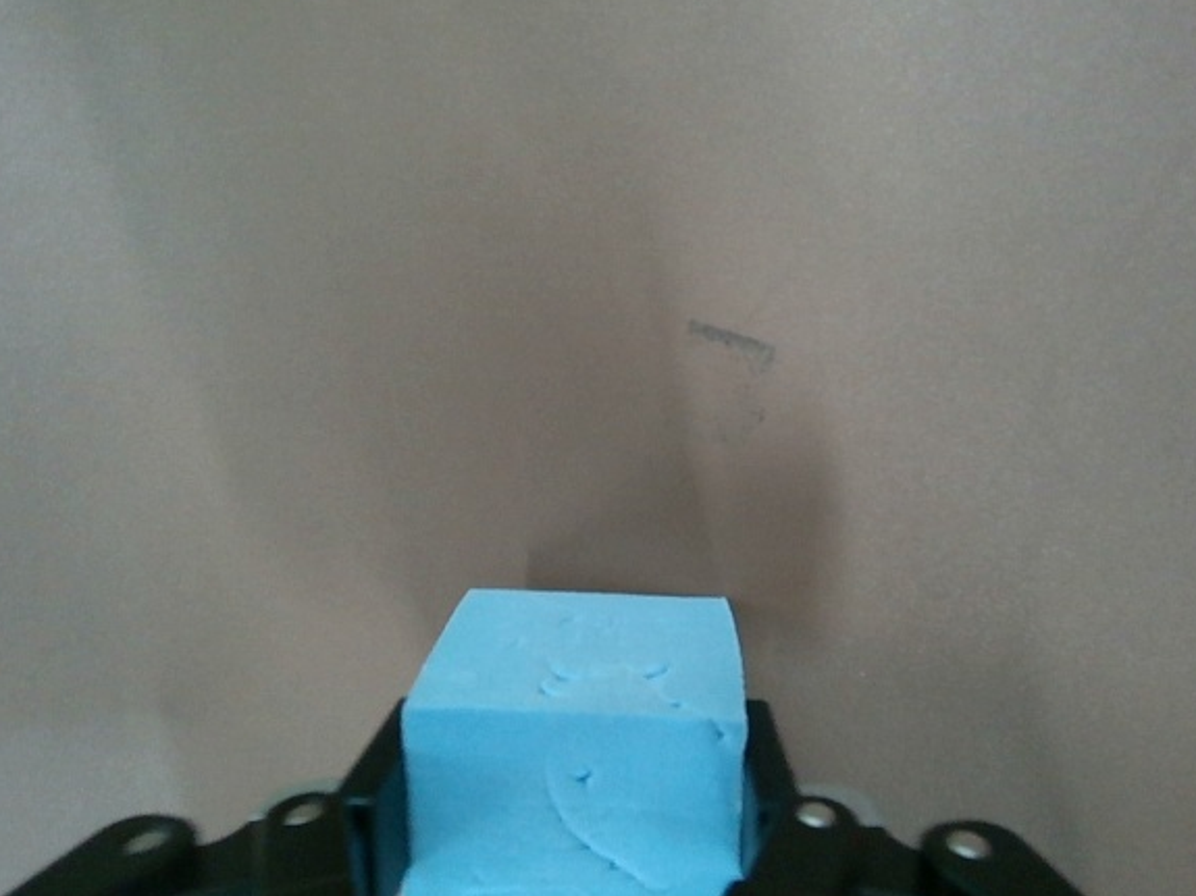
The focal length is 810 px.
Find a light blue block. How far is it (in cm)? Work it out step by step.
Location: (577, 720)
Opposite edges: (406, 771), (740, 775)
Size in pixels = √((740 − 406)² + (775 − 771)²) = 334 px
Real size ≈ 5.5 cm
Distance = focal length × real size / size in pixels = 810 × 5.5 / 334 = 13.3 cm
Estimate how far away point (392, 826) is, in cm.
12.9
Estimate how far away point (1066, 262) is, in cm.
16.2
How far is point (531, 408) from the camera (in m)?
0.189
